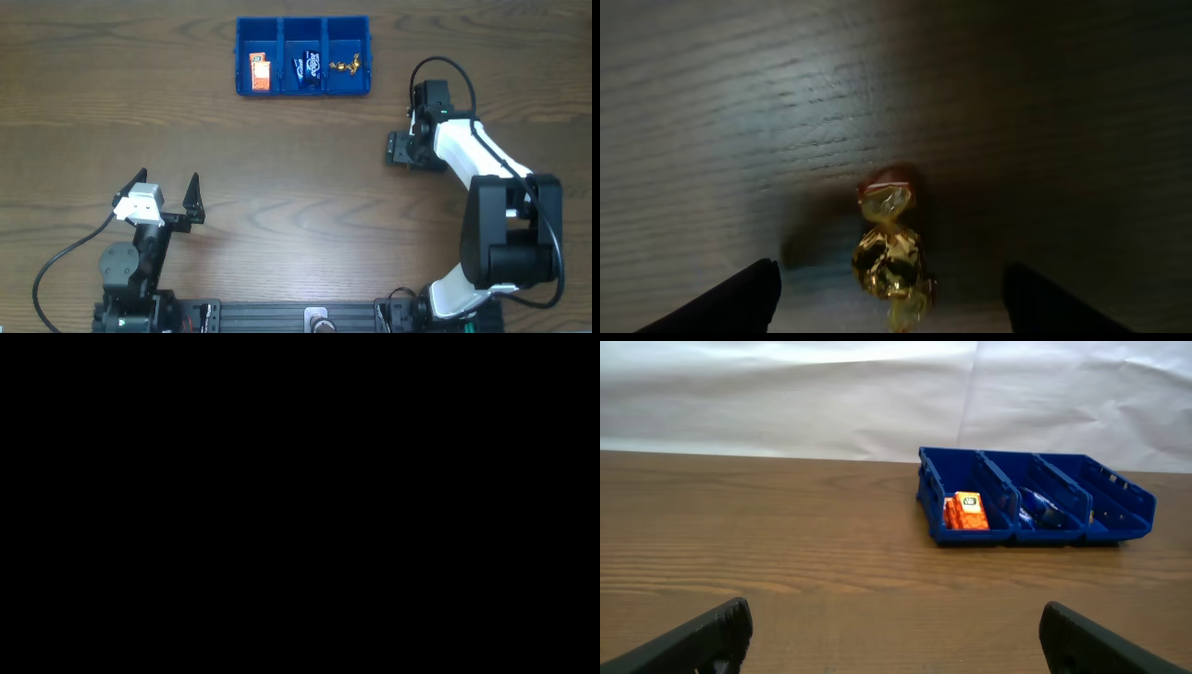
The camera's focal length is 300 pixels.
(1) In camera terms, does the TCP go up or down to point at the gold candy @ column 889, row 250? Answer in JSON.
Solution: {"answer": "up"}
